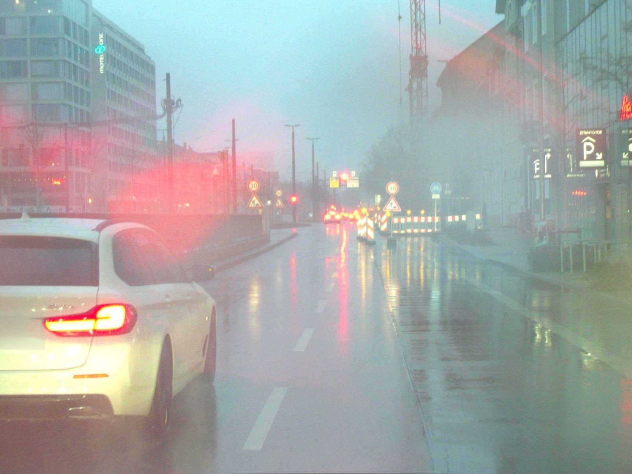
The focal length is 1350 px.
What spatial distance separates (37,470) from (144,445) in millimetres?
568

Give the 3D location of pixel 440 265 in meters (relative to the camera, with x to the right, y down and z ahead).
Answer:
(7.15, 1.61, 77.54)

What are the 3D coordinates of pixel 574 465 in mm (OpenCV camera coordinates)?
(1626, 1431, 8511)

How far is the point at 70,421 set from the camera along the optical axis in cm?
724

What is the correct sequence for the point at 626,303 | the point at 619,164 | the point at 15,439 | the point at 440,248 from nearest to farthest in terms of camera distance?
the point at 15,439
the point at 626,303
the point at 619,164
the point at 440,248

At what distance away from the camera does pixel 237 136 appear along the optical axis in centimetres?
6361

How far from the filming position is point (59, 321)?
737 centimetres

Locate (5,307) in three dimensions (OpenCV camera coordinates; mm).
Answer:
(-1665, 378, 7288)

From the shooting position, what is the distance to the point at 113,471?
7.29 metres

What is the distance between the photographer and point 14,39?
7.35 meters

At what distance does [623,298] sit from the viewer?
2619 cm

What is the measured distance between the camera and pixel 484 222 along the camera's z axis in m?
68.6

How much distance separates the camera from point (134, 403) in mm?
7499

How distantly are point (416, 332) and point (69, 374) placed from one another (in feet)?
187

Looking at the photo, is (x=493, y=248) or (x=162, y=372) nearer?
(x=162, y=372)

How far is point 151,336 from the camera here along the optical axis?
7354 millimetres

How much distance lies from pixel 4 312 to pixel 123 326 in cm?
65

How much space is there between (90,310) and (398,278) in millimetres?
71830

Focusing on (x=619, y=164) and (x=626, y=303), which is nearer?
(x=626, y=303)

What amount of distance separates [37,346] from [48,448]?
21.4 inches

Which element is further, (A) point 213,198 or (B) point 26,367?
(A) point 213,198

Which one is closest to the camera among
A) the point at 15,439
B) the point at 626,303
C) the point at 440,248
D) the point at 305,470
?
the point at 15,439

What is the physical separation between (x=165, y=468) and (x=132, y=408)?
0.71 metres
